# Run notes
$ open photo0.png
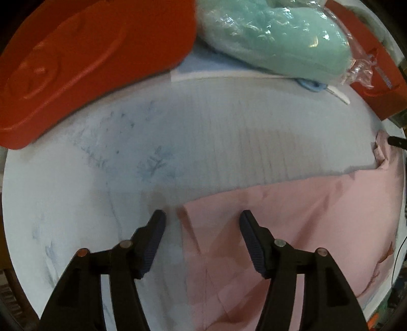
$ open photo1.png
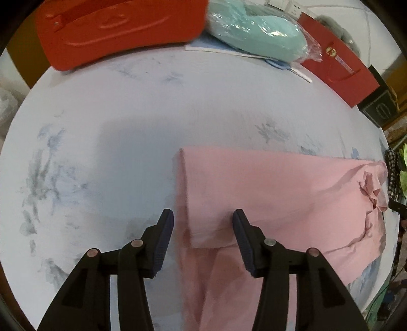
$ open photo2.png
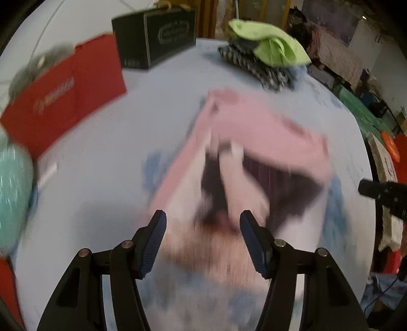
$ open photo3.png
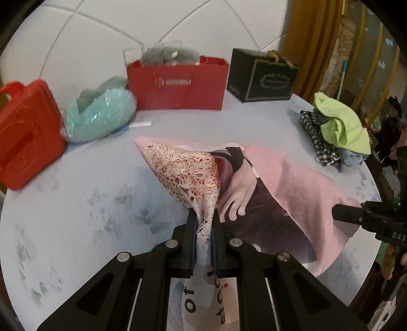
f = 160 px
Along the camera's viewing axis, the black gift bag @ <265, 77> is 0.426 m out.
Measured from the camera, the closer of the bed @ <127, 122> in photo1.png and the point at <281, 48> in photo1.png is the bed @ <127, 122> in photo1.png.
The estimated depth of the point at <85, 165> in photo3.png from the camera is 0.311 m.
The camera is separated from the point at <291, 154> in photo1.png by 0.155 m.
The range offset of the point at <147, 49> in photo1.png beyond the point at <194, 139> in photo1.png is 0.042 m.
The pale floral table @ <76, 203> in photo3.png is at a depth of 0.255 m.
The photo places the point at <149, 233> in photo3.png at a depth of 0.242 m.
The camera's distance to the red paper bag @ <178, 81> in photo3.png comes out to 0.363 m.
